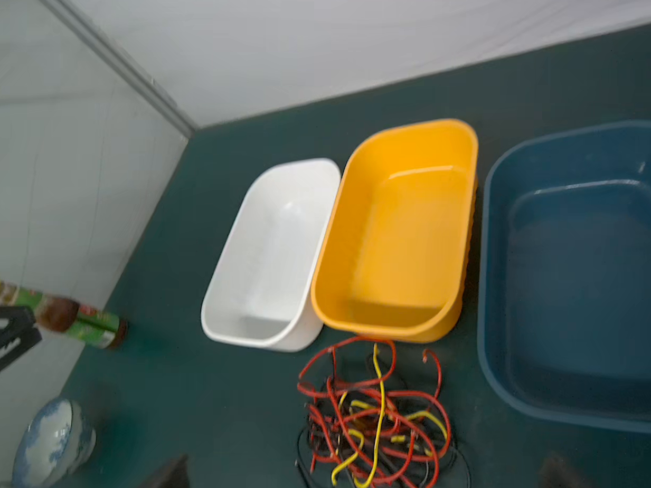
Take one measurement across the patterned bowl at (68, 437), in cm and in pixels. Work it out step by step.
Actual size ≈ 12.9 cm
Opposite edges: (12, 480), (83, 417)
Size in the image = sqrt((83 - 12)^2 + (480 - 417)^2) = 95 px
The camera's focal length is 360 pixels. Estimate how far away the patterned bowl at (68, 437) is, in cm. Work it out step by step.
Depth = focal length * actual size / size in the image = 360 * 12.9 / 95 = 48.9 cm
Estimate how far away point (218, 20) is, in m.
0.60
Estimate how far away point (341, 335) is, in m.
0.43
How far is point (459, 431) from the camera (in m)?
0.33
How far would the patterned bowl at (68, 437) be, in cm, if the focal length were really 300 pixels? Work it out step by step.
Depth = focal length * actual size / size in the image = 300 * 12.9 / 95 = 40.7 cm
